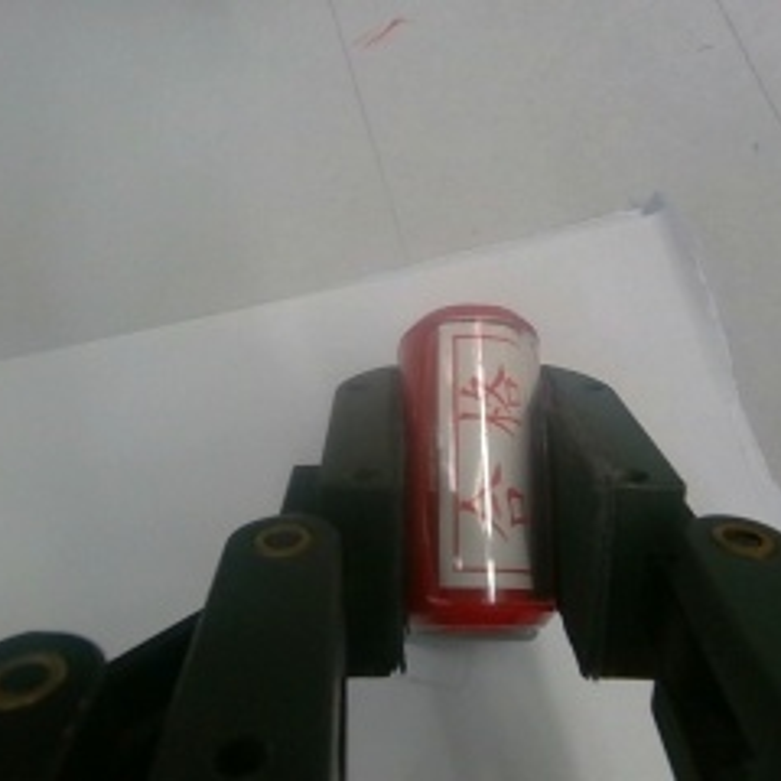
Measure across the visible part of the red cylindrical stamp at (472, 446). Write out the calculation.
Real size ≈ 4.3 cm
Edge pixels: (466, 306), (482, 628)
Apparent size = √((482 - 466)² + (628 - 306)²) = 322 px
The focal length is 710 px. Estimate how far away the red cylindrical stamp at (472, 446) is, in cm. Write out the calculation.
Depth = focal length × real size / apparent size = 710 × 4.3 / 322 = 9.5 cm
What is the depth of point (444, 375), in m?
0.10
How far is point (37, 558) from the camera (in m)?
0.13
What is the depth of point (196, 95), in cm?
16.4
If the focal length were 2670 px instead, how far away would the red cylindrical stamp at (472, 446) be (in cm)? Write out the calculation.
Depth = focal length × real size / apparent size = 2670 × 4.3 / 322 = 35.7 cm
